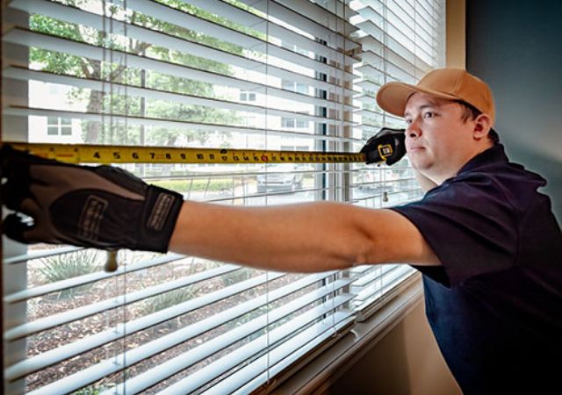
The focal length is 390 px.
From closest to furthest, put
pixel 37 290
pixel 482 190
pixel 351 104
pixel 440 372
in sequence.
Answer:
pixel 37 290
pixel 482 190
pixel 351 104
pixel 440 372

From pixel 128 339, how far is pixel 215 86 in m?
0.62

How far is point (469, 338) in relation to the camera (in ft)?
3.95

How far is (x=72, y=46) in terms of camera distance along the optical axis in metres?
0.65

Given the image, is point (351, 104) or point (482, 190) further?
point (351, 104)

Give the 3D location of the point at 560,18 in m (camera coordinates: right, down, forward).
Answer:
(1.80, -1.15, 2.53)

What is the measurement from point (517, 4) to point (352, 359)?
2650mm

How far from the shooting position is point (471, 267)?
78 centimetres

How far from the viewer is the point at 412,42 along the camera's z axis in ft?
6.37

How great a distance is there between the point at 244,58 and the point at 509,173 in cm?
74

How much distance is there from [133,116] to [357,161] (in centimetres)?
82

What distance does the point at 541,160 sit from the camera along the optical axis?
2.70 meters

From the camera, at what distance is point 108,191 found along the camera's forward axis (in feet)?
1.69

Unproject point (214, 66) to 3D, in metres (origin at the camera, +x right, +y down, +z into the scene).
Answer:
(-0.17, -0.33, 0.98)

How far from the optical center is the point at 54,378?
0.77m

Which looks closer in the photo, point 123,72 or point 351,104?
point 123,72

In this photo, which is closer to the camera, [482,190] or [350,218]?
[350,218]

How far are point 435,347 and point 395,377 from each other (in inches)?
24.1

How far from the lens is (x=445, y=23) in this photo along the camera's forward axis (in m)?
2.65

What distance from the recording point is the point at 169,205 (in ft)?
1.78

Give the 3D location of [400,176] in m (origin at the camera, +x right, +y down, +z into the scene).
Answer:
(0.64, -0.11, 2.10)

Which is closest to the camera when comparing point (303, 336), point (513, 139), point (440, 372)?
point (303, 336)

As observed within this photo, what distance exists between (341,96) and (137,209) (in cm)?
105
